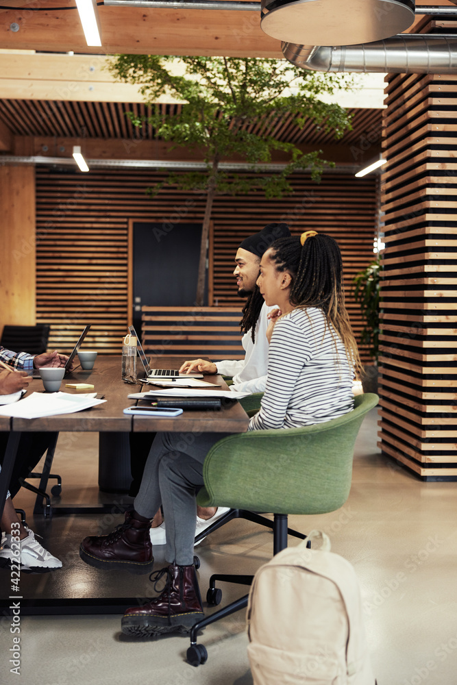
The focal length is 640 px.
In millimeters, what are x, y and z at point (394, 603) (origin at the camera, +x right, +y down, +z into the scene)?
(695, 1095, 2666)

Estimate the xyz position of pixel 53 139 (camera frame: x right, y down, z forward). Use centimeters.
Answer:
(-283, -329, 1032)

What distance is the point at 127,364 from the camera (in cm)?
291

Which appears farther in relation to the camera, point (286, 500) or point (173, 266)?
point (173, 266)

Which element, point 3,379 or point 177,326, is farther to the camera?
point 177,326

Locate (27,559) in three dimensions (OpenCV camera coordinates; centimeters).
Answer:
(-89, 95, 280)

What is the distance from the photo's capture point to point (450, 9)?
439 centimetres

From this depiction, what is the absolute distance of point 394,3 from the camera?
2.77 meters

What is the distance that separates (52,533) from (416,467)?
8.91ft

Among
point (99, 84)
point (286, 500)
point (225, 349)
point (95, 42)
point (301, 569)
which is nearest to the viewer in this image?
point (301, 569)

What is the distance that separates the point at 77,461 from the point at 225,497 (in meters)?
3.29

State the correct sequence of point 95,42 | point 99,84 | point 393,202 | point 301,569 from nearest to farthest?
1. point 301,569
2. point 95,42
3. point 393,202
4. point 99,84

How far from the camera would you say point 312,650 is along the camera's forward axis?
64.0 inches

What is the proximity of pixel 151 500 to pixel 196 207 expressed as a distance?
8.71 meters

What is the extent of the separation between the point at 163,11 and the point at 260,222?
18.3 feet

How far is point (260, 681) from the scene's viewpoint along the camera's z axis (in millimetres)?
1710

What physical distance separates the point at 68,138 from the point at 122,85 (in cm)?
259

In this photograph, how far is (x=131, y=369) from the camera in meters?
2.90

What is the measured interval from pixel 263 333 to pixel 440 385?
207 cm

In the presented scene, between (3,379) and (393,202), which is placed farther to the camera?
(393,202)

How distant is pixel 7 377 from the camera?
7.41ft

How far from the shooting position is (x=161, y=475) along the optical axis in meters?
2.30

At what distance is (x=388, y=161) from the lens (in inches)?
213
